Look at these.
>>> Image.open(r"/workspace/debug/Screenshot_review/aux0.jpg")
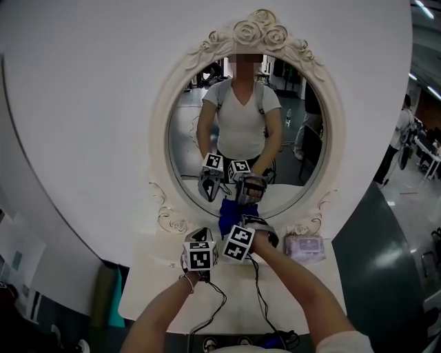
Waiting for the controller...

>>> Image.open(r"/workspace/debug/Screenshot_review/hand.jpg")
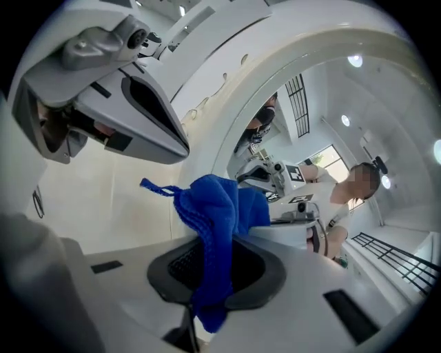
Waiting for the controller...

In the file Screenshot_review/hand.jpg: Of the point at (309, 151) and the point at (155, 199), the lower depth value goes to the point at (155, 199).
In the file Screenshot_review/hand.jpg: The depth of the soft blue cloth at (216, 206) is 4 inches.
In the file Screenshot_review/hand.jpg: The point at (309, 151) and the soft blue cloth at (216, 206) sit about 271 inches from each other.
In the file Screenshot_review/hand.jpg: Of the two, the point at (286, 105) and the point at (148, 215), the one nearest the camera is the point at (148, 215).
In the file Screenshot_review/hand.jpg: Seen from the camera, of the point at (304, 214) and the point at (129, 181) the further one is the point at (129, 181).
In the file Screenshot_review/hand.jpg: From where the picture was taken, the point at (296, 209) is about 7 inches away.
